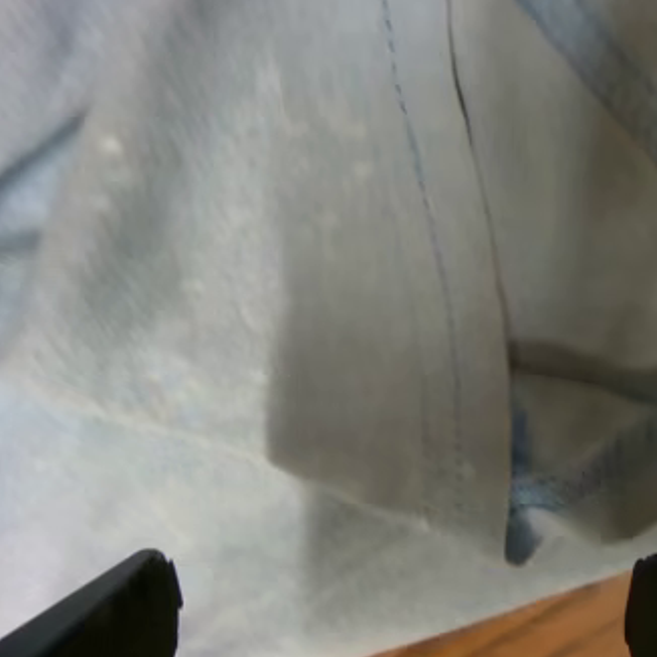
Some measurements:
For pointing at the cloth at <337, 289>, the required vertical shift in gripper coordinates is up.
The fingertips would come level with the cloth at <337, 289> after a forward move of 3.9 cm.
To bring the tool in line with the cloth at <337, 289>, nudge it left.
